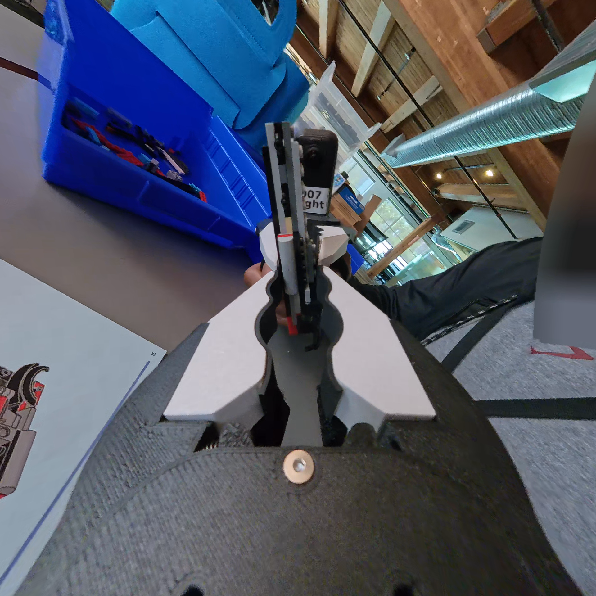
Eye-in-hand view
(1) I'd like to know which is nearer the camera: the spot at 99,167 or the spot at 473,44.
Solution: The spot at 99,167.
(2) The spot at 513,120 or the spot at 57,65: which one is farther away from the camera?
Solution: The spot at 513,120.
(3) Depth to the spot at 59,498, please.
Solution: 9.9 centimeters.
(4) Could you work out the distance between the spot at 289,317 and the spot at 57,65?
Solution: 25.1 centimeters.
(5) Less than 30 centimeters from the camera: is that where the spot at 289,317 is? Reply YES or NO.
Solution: YES.
